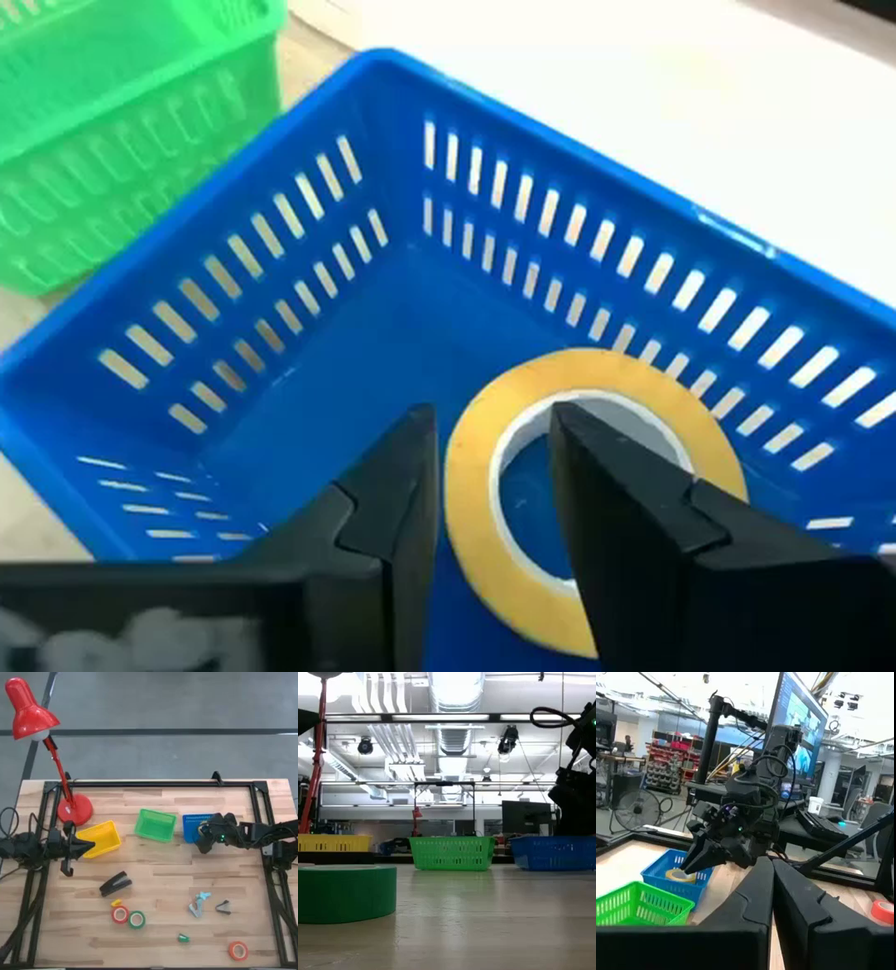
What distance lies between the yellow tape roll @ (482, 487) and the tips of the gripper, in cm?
About 2.3 cm
